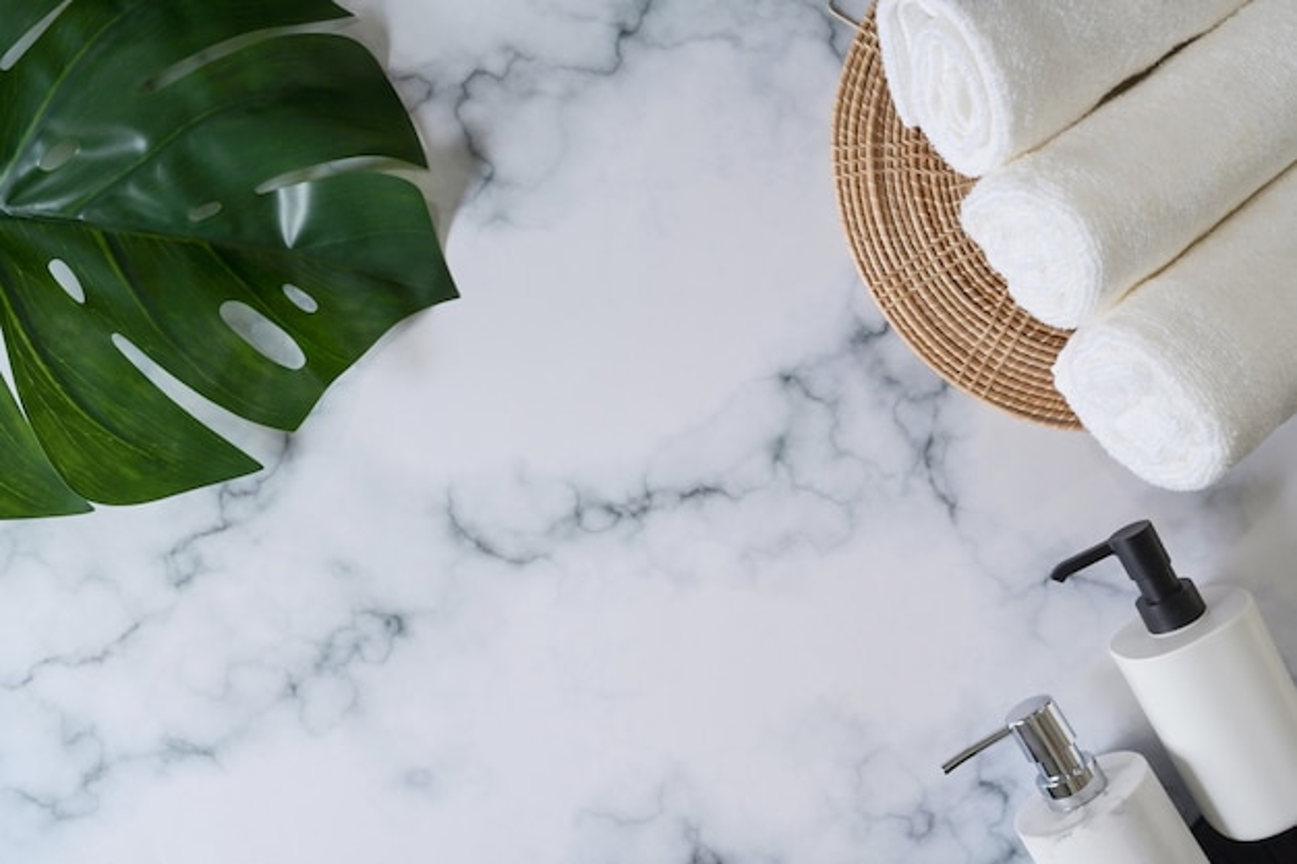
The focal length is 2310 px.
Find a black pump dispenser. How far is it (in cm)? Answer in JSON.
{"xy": [1148, 574], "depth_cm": 108.9}
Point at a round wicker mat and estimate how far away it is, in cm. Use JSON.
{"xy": [933, 253], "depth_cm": 110.6}
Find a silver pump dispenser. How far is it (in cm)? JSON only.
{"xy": [1047, 753], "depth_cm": 110.0}
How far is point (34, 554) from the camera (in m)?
1.188
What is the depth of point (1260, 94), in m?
0.998
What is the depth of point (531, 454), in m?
1.172
